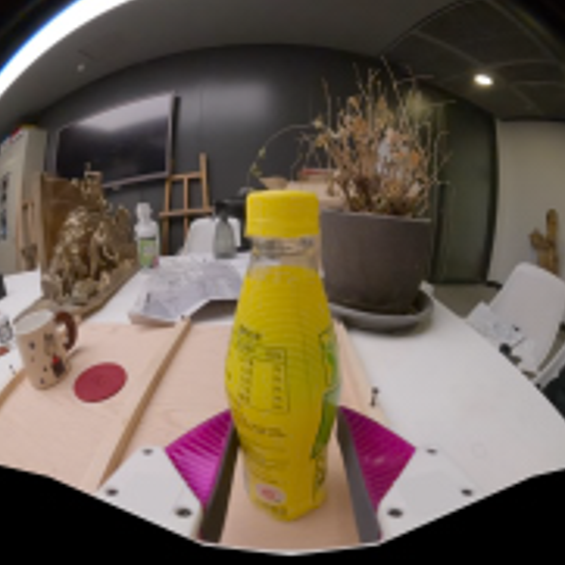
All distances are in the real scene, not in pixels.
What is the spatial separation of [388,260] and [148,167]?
8.084 feet

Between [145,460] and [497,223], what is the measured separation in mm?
4266

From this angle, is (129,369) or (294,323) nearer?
(294,323)

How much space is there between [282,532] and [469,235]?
379.8 cm

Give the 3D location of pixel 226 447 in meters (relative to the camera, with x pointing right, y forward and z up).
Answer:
(-0.027, 0.110, -0.077)

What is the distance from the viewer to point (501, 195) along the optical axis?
2.759m

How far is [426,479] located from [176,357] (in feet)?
1.249

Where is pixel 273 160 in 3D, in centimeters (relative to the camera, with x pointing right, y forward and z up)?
(-9.2, 234.5, 112.7)

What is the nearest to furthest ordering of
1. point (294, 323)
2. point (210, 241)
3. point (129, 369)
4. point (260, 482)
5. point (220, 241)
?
point (294, 323) < point (260, 482) < point (129, 369) < point (220, 241) < point (210, 241)

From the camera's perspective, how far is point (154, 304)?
1.796ft

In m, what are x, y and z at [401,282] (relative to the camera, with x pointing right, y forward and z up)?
(0.210, 0.454, 0.003)

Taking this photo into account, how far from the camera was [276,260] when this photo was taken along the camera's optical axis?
106 millimetres

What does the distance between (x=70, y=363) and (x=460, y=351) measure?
672 millimetres

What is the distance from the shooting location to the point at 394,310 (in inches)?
18.96

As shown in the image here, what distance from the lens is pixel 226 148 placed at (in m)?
2.272

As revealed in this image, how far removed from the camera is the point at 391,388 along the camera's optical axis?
0.317 metres

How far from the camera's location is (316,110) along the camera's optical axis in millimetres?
2240

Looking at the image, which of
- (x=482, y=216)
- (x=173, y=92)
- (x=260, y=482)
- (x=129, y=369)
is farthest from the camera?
(x=482, y=216)

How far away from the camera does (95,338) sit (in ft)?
1.382

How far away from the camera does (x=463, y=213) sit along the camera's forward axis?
9.275 feet

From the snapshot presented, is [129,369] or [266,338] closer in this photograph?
[266,338]

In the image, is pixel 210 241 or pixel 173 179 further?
pixel 173 179

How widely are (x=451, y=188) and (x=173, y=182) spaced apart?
3.086m
